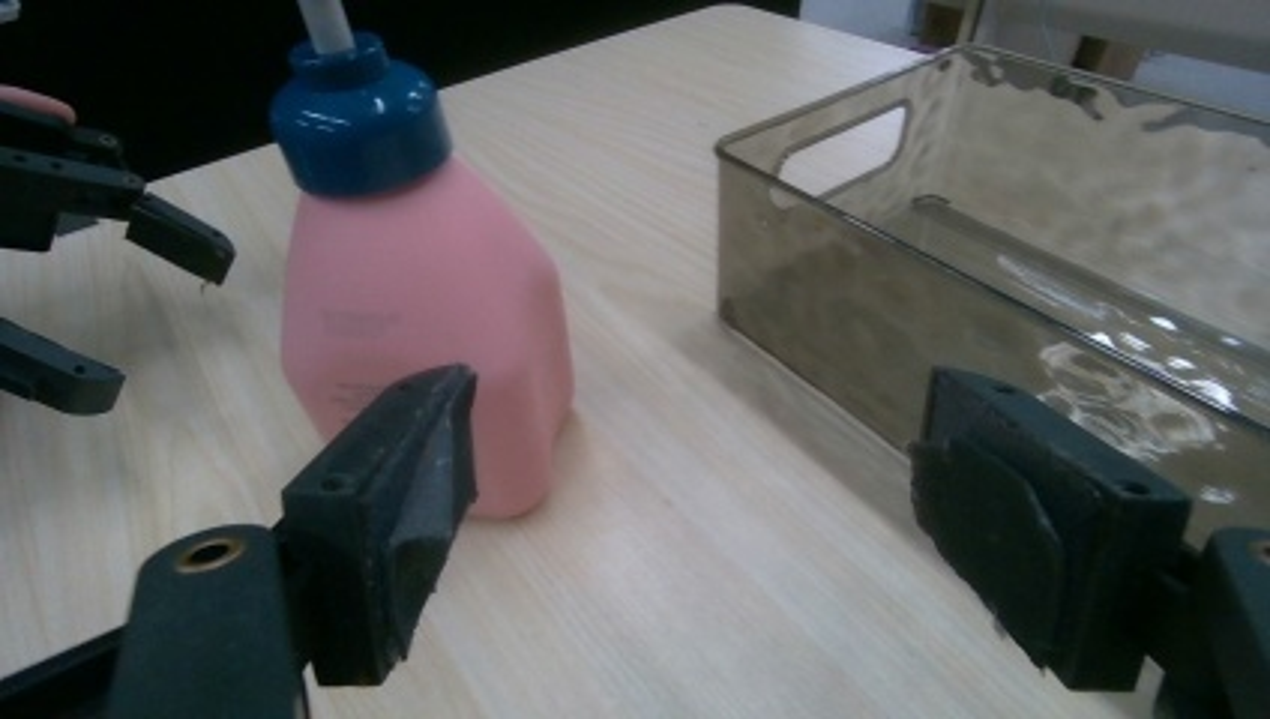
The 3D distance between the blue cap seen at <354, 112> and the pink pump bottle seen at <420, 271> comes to 3.6 centimeters.
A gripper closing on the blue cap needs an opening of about 3.6 centimeters.
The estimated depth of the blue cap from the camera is 13.6 centimeters.
